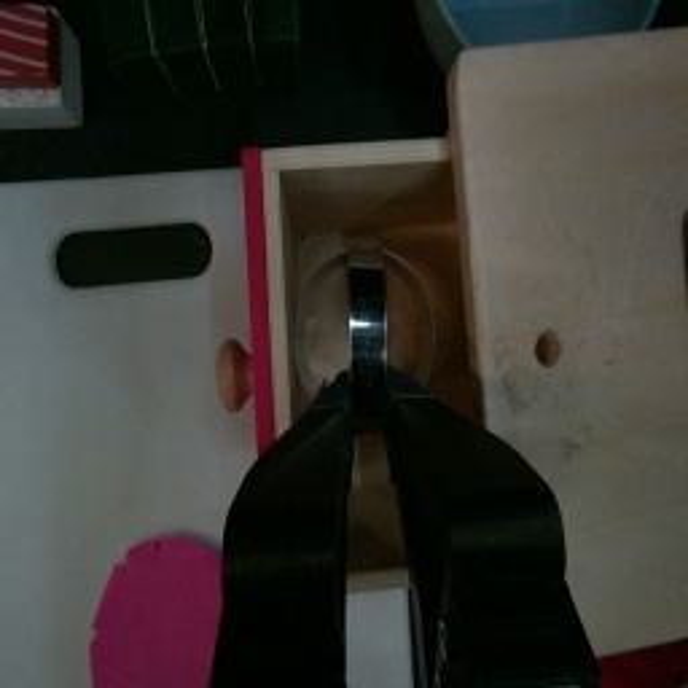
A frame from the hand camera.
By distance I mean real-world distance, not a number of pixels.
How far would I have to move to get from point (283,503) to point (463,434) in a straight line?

~43mm

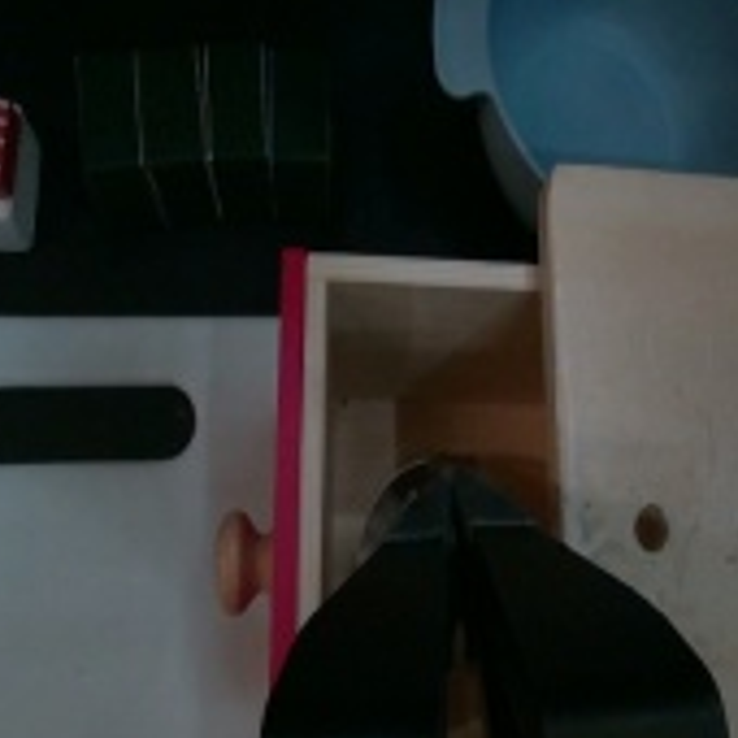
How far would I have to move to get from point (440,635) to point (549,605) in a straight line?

~15mm

